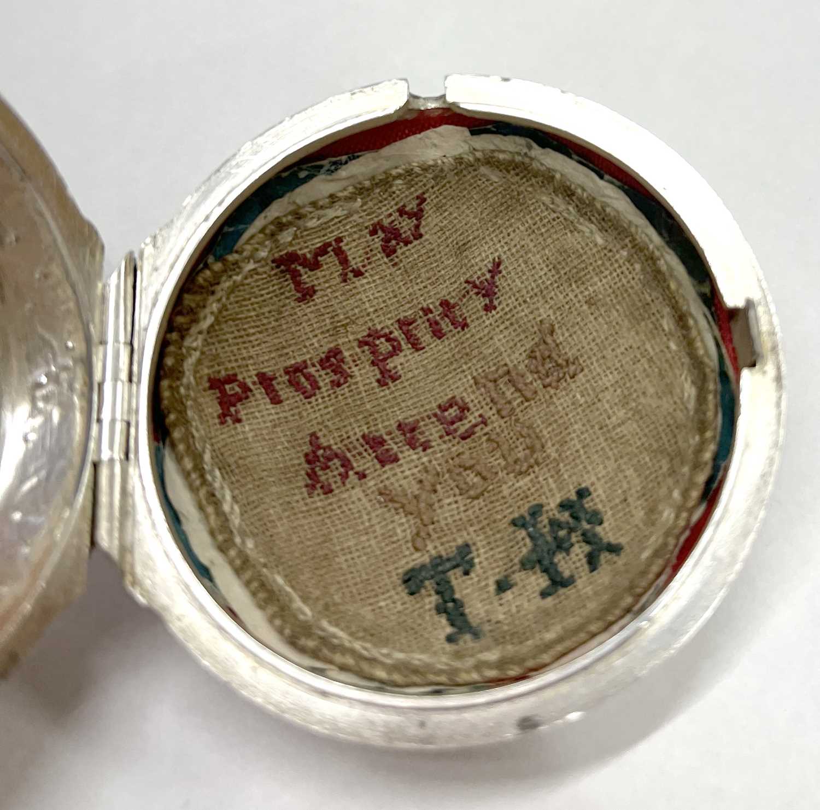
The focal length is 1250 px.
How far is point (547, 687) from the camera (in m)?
0.077
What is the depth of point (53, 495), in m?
0.082
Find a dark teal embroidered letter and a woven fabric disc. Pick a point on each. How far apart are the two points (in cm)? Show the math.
Dark teal embroidered letter: pixel (445, 589), depth ≈ 8.7 cm
Woven fabric disc: pixel (447, 411), depth ≈ 9.2 cm
Gap across the image ≈ 1.2 cm
Depth gap = 9.2 − 8.7 = 0.5 cm
Total distance = √(gap across the image² + depth gap²) = √(1.2² + 0.5²) = 1.3 cm
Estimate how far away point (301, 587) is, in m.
0.087
